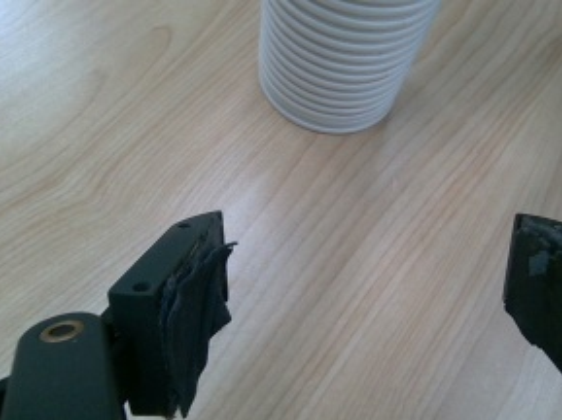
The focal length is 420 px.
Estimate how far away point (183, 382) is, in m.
0.076
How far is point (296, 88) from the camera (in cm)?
18.7
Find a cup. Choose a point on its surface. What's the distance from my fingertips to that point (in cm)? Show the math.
Where the fingertips would meet: at (360, 261), depth ≈ 11.4 cm
Cup: at (341, 45), depth ≈ 15.8 cm
Ahead = object depth - fingertip depth = 15.8 - 11.4 = 4.4 cm
Right of the fingertips ≈ -0.3 cm
Down from the fingertips ≈ -7.8 cm
Total distance = √(ahead² + right² + down²) = √(4.4² + (-0.3)² + (-7.8)²) = 9.0 cm
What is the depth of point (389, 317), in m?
0.178
